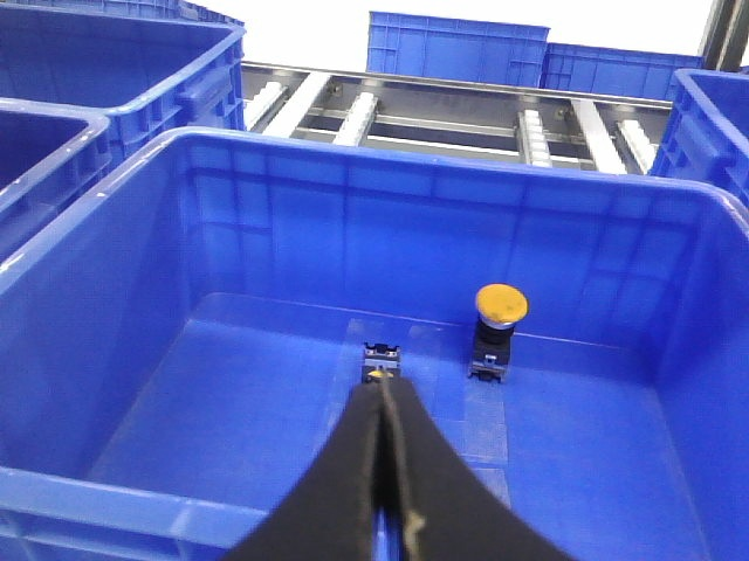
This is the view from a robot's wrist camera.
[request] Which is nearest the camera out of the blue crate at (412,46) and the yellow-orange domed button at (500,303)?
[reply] The yellow-orange domed button.
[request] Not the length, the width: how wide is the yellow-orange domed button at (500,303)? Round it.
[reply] 4 centimetres.
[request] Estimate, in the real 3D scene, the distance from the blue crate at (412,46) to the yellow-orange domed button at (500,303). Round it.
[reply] 87 centimetres.
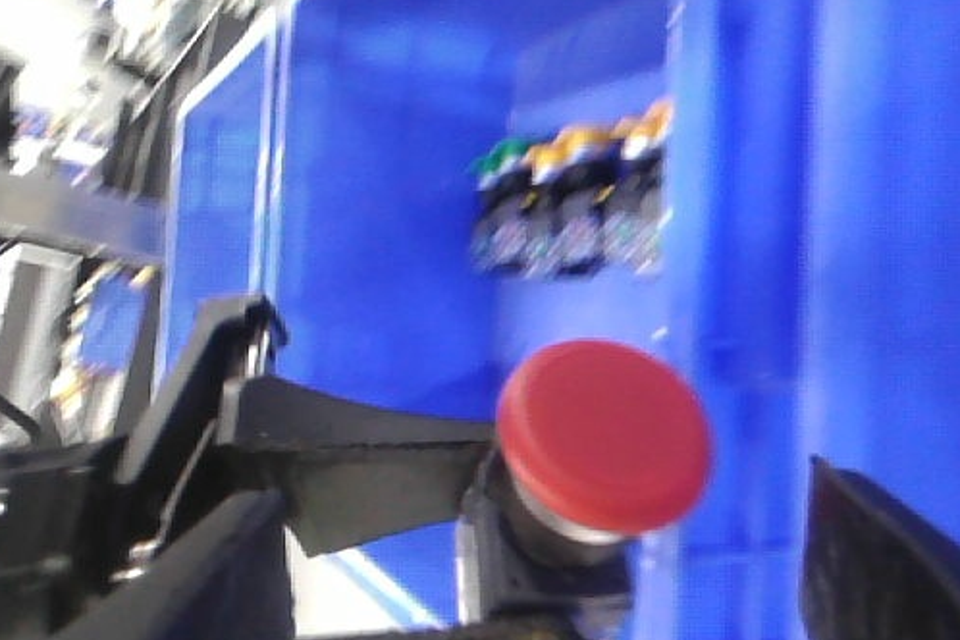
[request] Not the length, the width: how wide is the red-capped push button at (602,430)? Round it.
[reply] 3 centimetres.
